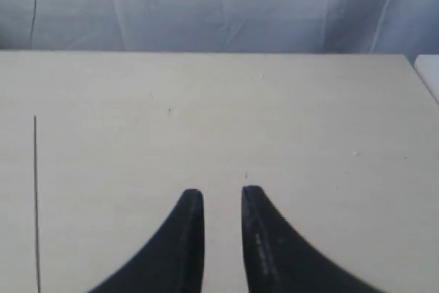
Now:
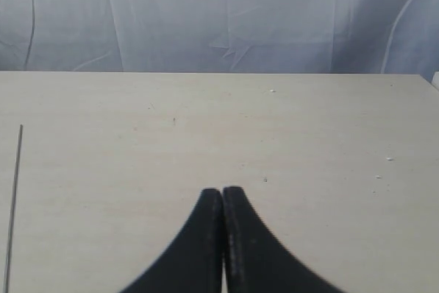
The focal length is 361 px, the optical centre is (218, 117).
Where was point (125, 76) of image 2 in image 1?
[125, 58]
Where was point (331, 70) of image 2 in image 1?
[323, 47]
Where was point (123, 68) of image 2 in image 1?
[123, 41]
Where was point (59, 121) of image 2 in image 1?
[67, 110]
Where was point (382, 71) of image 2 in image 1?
[372, 50]
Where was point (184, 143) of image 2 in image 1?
[180, 135]
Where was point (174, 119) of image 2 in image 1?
[171, 108]
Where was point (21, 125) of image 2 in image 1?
[34, 116]
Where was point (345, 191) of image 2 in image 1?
[314, 185]
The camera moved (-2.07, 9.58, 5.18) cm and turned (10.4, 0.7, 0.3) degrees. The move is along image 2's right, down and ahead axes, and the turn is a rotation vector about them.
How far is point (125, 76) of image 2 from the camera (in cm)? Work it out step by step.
Same point in image 1: (125, 58)
Lens distortion: small
Corrected for the turn = (125, 58) rotated by (-10.4, -0.7, -0.3) degrees = (121, 124)
Shift in y = 124 - 76 = 48 px
Pixels from centre = 124 - 117 = 7 px
Depth = (focal length * move down - pixels from centre * move ahead) / shift = (361 * 9.58 - 7 * 5.18) / 48 = (3458.38 - 36.26) / 48 = 3422.12 / 48 = 71.3 cm
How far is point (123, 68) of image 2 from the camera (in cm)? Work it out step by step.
Same point in image 1: (123, 41)
Lens distortion: small
Corrected for the turn = (123, 41) rotated by (-10.4, -0.7, -0.3) degrees = (120, 108)
Shift in y = 108 - 68 = 40 px
Pixels from centre = 108 - 117 = -9 px
Depth = (focal length * move down - pixels from centre * move ahead) / shift = (361 * 9.58 - (-9) * 5.18) / 40 = (3458.38 - (-46.62)) / 40 = 3505 / 40 = 87.6 cm
